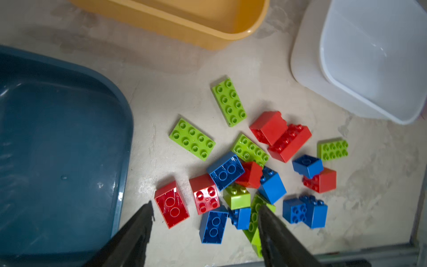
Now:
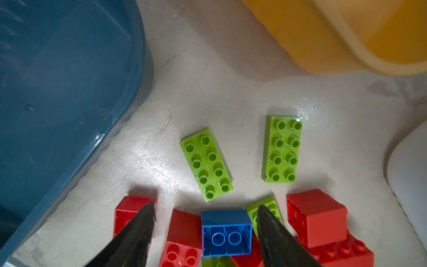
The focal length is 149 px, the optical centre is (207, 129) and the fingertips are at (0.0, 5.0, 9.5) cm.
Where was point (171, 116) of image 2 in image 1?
[154, 125]
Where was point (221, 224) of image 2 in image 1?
[219, 166]
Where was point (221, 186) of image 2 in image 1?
[207, 145]
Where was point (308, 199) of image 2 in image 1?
[260, 120]
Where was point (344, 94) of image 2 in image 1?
[246, 48]
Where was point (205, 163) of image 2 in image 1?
[191, 138]
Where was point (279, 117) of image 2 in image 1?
[217, 85]
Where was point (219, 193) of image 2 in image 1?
[209, 150]
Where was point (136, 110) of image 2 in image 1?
[133, 135]
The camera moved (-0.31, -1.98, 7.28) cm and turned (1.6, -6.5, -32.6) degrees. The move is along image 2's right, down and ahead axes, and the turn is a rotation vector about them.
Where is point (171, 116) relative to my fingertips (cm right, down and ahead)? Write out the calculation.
Same point in image 1: (154, 125)
Lens distortion: small
Corrected for the turn = (154, 125) rotated by (-1.6, 6.5, 32.6) degrees = (181, 107)
Disparity in x = 181 - 171 = 10 px
Pixels from centre = 181 - 207 = -26 px
Depth = (focal length × move right - pixels from centre × move ahead) / disparity = (149 × (-0.31) - (-26) × 7.28) / 10 = (-46.19 - (-189.28)) / 10 = 143.09 / 10 = 14.3 cm
Right of the camera = (x - centre x) × depth / focal length = (171 - 207) × 14.3 / 149 = -3.5 cm
Down from the camera = (y - centre y) × depth / focal length = (116 - 129) × 14.3 / 149 = -1.2 cm
From the fingertips = (right, down, depth) - fingertips = (-3.5, -1.2, 14.3) - (0.0, 5.0, 9.5) = (-3.5, -6.2, 4.8) cm
Would the fingertips close on that exact spot? no
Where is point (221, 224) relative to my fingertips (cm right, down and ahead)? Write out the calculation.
Same point in image 1: (219, 166)
Lens distortion: small
Corrected for the turn = (219, 166) rotated by (-1.6, 6.5, 32.6) degrees = (212, 176)
Disparity in y = 176 - 224 = -48 px
Pixels from centre = 176 - 129 = 47 px
Depth = (focal length × move down - pixels from centre × move ahead) / disparity = (149 × (-1.98) - 47 × 7.28) / (-48) = (-295.02 - 342.16) / (-48) = -637.18 / (-48) = 13.3 cm
Right of the camera ≈ 1.3 cm
Down from the camera ≈ 7.9 cm
From the fingertips = (right, down, depth) - fingertips = (1.3, 7.9, 13.3) - (0.0, 5.0, 9.5) = (1.3, 2.9, 3.8) cm
Would the fingertips close on that exact spot? no
